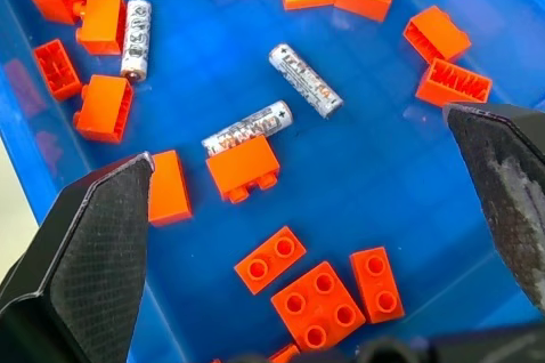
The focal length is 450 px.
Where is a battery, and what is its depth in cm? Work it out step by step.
Location: (306, 81)
Edges: (273, 49), (334, 110)
Span in the image = √((334 - 273)² + (110 - 49)²) = 86 px
Actual span ≈ 4.5 cm
Depth = focal length × actual span / span in the image = 450 × 4.5 / 86 = 23.5 cm
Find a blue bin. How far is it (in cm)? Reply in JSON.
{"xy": [374, 176], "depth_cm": 21.9}
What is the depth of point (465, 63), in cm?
24.2
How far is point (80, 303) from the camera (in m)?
0.07
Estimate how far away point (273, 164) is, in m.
0.21
